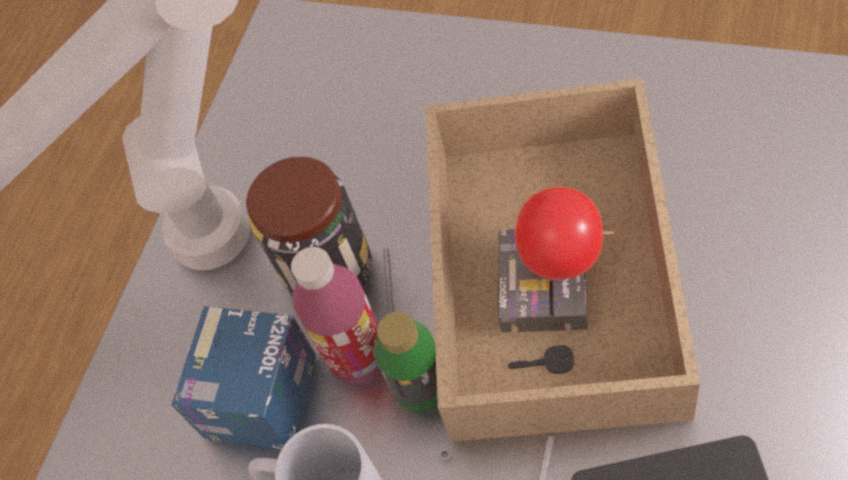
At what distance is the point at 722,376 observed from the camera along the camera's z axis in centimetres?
85.6

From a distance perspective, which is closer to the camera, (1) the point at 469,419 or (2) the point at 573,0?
(1) the point at 469,419

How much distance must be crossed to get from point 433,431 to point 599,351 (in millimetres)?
157

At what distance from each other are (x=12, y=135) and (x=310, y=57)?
377mm

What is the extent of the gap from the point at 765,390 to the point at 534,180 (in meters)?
0.29

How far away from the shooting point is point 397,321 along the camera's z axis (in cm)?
80.8

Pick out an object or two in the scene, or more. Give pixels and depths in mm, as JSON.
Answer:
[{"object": "jar", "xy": [305, 217], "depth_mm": 849}, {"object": "bottle", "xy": [407, 360], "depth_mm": 813}]

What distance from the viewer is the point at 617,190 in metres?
0.96

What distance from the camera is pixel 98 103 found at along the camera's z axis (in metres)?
2.12

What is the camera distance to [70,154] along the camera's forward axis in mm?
2062

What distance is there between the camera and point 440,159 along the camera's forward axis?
956 mm

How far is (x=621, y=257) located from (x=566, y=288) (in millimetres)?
73

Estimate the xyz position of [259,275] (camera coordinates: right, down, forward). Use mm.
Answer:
(-157, 34, 982)

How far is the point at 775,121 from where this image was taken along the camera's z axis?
0.98 metres

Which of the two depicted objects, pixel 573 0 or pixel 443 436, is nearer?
pixel 443 436

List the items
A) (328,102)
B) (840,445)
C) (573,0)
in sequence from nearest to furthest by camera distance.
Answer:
(840,445)
(328,102)
(573,0)

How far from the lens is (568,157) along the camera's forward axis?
0.99 m

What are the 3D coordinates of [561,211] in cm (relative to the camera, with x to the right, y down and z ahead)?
(11.1, -2.3, 83.4)
